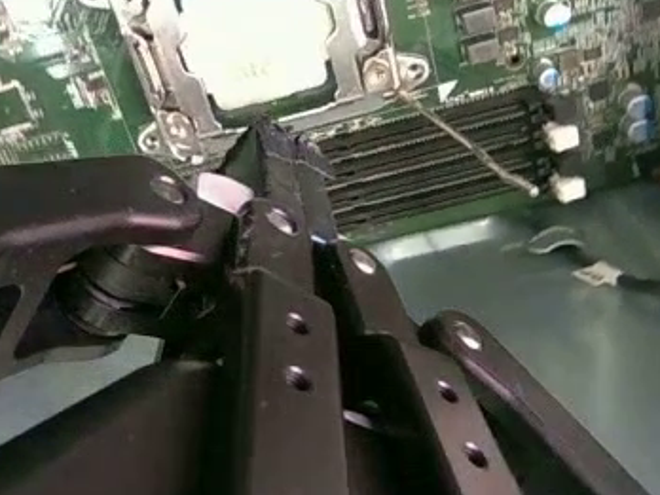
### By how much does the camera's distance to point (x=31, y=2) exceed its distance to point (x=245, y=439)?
The gap is 161 millimetres.

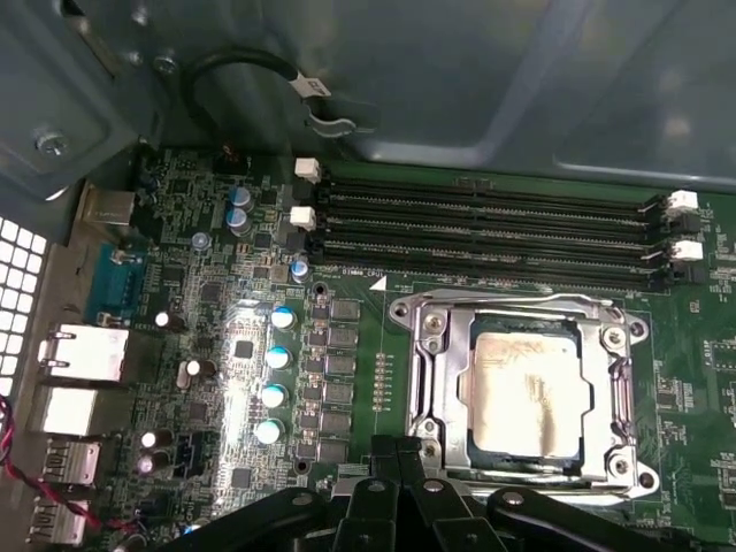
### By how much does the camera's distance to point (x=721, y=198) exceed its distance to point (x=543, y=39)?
The gap is 69 millimetres.

